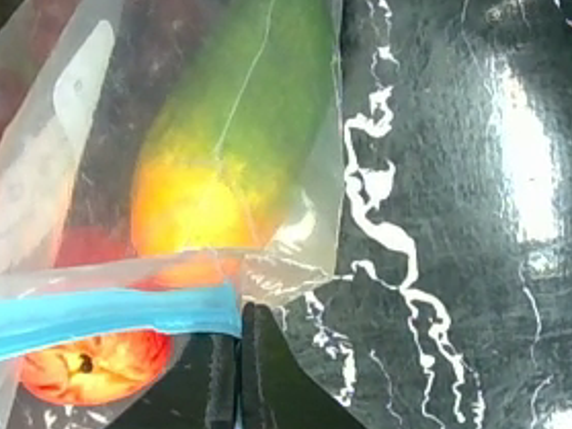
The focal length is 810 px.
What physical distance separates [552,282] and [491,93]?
9.4cm

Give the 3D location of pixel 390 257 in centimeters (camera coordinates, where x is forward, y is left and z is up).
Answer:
(38.1, -4.9, -2.0)

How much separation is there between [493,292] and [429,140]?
0.264 ft

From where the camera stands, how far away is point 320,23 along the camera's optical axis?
33.3cm

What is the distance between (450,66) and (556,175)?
0.217ft

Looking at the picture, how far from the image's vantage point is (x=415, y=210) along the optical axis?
0.368 metres

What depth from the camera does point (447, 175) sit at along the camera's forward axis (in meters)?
0.358

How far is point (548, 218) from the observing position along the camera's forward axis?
1.172ft

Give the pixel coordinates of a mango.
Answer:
[230, 138]

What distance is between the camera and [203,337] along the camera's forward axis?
124 mm

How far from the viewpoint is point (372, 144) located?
14.12 inches

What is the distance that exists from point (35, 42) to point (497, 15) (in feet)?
0.672

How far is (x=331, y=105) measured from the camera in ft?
1.156

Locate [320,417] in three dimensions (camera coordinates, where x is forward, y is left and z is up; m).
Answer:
(0.091, -0.004, -0.023)

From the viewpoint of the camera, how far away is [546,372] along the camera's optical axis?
392 mm

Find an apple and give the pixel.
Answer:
[87,364]
